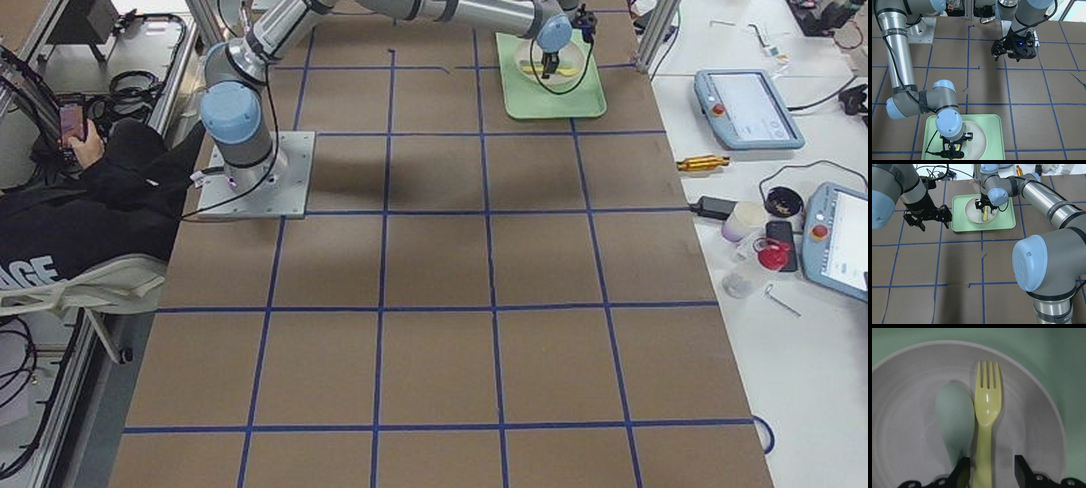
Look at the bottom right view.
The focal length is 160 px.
**how long is the grey-green spoon seen at x=955, y=418 actually, not in the image
Tell me briefly.**
That's around 75 mm.

**width of the grey-green spoon seen at x=955, y=418? Tell me briefly.**
I'd put it at 35 mm.

**Estimate the camera's range to the grey-green spoon seen at x=955, y=418. Tell me briefly.**
It's 144 mm away.

